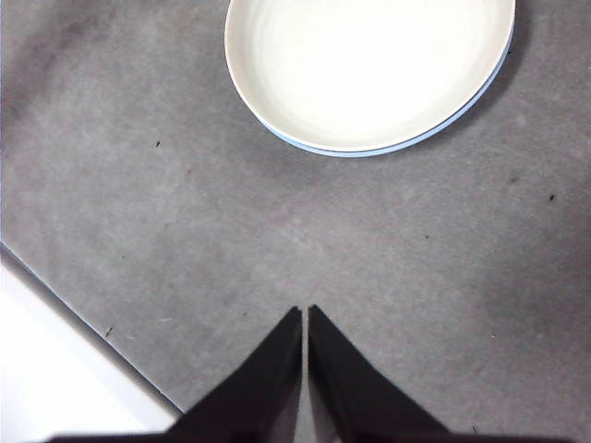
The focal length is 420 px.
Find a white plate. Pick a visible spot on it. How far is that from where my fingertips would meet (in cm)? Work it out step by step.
Where the fingertips would meet: at (306, 320), depth ≈ 12.3 cm
White plate: at (368, 69), depth ≈ 30.8 cm
Ahead = object depth - fingertip depth = 30.8 - 12.3 = 18.5 cm
Right of the fingertips ≈ 4.8 cm
Down from the fingertips ≈ -14.1 cm
Total distance = sqrt(ahead^2 + right^2 + down^2) = sqrt(18.5^2 + 4.8^2 + (-14.1)^2) = 23.8 cm
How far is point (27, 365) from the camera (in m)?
0.339
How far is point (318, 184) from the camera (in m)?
0.307
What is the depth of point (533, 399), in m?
0.238
